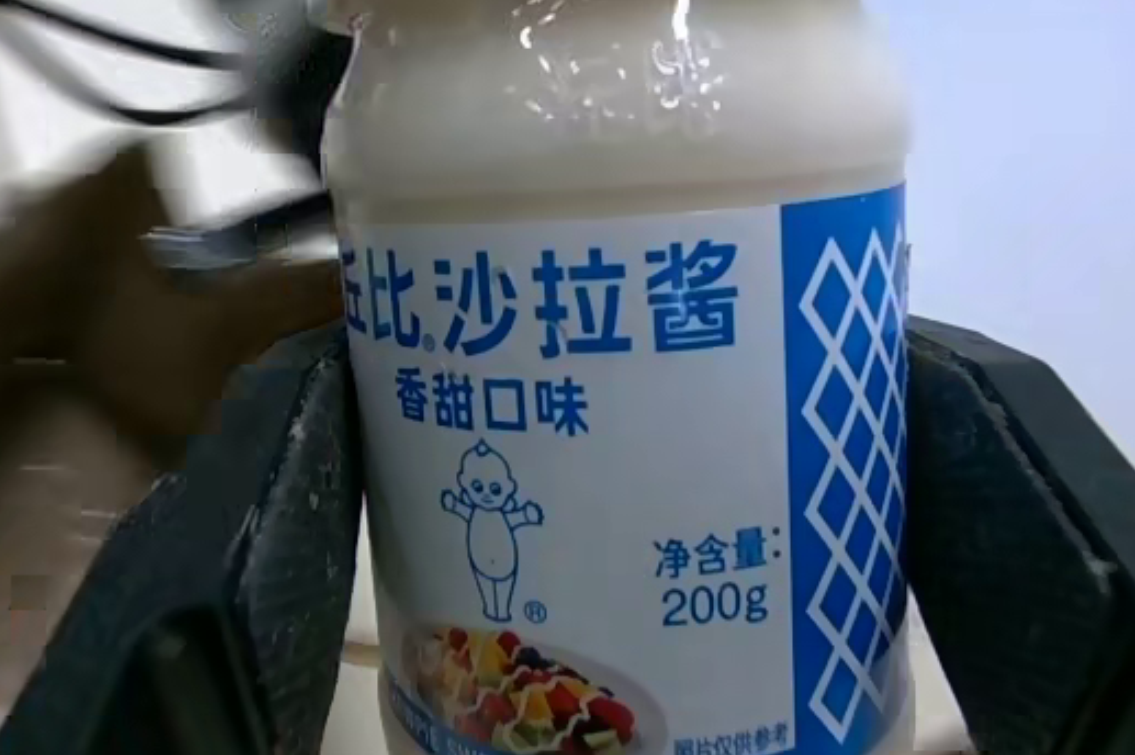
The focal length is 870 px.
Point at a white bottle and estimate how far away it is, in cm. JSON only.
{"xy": [617, 128], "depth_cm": 6.1}
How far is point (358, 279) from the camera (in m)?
0.076
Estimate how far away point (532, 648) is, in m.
0.070
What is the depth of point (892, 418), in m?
0.072
